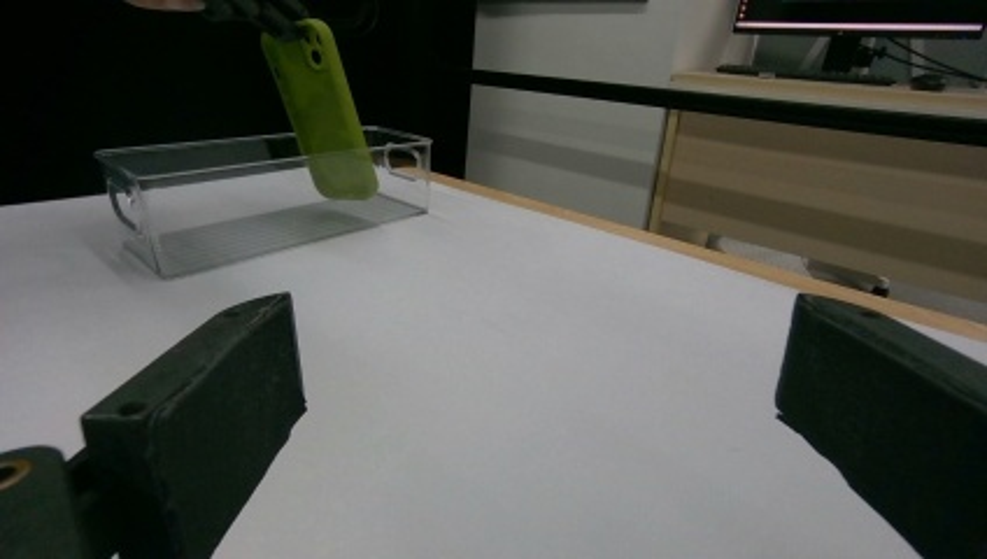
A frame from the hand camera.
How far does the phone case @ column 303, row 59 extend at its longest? 137mm.
